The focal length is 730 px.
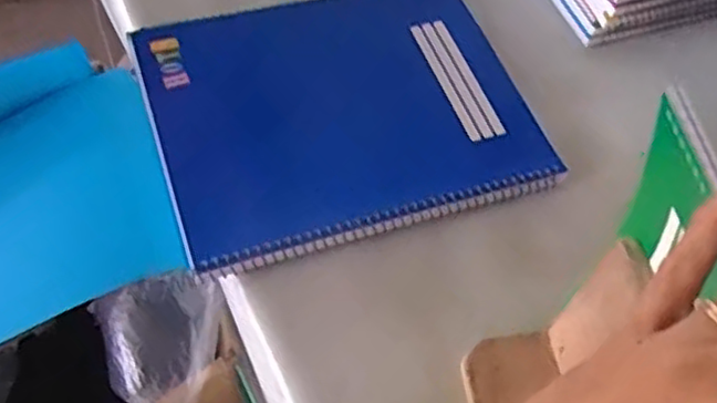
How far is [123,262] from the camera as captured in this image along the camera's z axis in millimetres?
493

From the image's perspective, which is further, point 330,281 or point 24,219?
point 24,219

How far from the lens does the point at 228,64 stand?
508mm

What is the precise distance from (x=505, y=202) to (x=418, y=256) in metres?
0.074

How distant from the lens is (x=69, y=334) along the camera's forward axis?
56.9 centimetres

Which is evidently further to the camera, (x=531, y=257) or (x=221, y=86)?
(x=221, y=86)

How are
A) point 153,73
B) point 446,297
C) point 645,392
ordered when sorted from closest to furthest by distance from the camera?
point 645,392
point 446,297
point 153,73

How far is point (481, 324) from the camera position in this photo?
418 mm

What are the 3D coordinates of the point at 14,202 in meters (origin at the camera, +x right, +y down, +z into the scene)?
(-0.249, 0.000, 0.526)

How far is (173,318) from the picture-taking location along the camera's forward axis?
0.479m

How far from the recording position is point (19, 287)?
49.3 centimetres

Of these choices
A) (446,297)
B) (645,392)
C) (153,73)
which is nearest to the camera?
(645,392)

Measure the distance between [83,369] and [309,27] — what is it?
0.320 meters

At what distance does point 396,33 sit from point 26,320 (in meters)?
0.322

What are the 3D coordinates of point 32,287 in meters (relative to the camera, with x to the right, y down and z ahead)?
(-0.221, 0.058, 0.492)

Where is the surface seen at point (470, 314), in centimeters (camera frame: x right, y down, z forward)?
(6.5, 6.5, 42.1)

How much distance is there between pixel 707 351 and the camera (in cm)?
20.9

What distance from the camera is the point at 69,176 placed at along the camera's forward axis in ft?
1.750

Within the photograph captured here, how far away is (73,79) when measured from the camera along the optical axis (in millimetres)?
599

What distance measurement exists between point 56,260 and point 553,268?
0.332 meters

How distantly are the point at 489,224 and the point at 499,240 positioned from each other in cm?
1.3

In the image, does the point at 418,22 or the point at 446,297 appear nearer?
the point at 446,297

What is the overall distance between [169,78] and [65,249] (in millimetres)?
140
